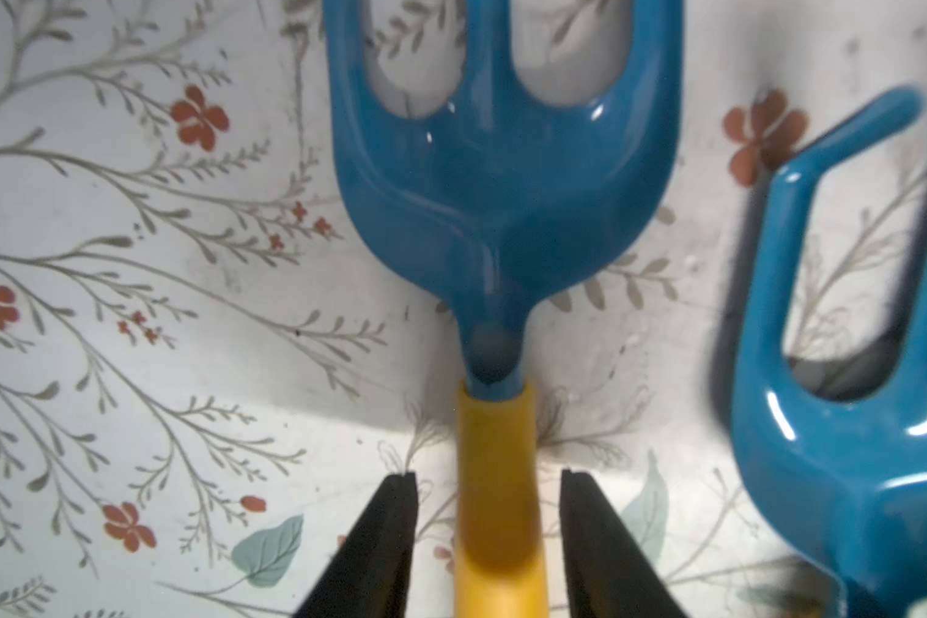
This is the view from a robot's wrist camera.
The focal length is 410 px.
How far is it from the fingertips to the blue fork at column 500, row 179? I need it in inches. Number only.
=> 2.6
